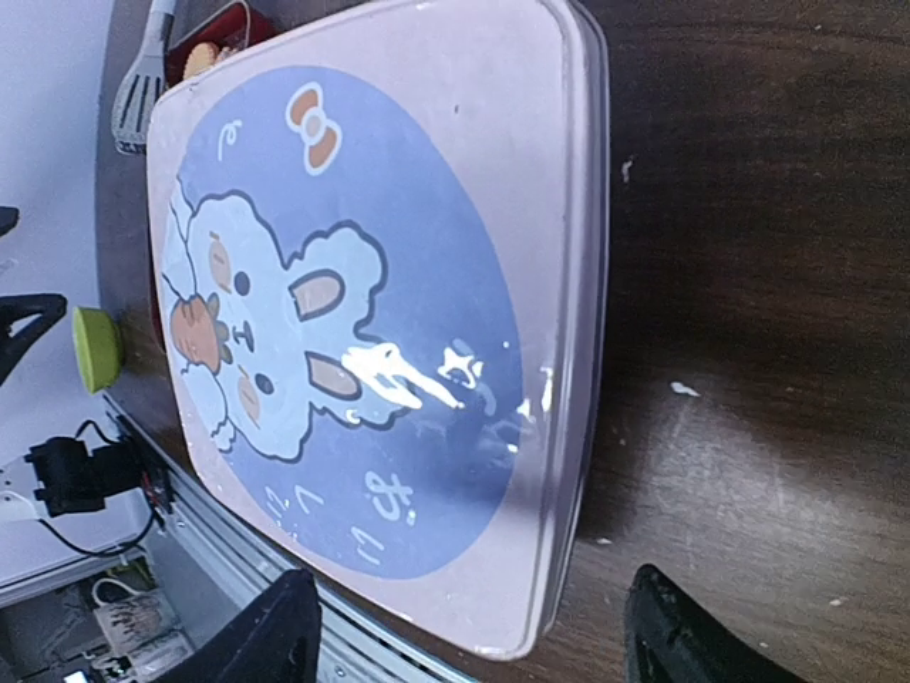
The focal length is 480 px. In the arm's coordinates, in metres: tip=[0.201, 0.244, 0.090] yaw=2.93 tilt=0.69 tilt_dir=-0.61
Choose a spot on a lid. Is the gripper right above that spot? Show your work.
Lid: pixel (377, 185)
Spot straight below the gripper: (516, 557)
Gap right in the image ≈ -0.028 m
Gap up in the image ≈ 0.085 m
Image right, in the arm's axes = (cos(yaw), sin(yaw)) = (cos(2.93), sin(2.93)) = (-0.978, 0.210)
Image up, in the arm's axes = (-sin(yaw), cos(yaw)) = (-0.210, -0.978)
Move = gap right · image right + gap up · image up = -0.028 · (-0.978, 0.210) + 0.085 · (-0.210, -0.978) = (0.010, -0.089) m
Target = tip + move = (0.201, 0.244) + (0.010, -0.089) = (0.211, 0.155) m
Length of the move = √(0.010² + (-0.089)²) = 0.090 m
Lined up (within 0.02 m)? 0.090 ≥ 0.02, so no
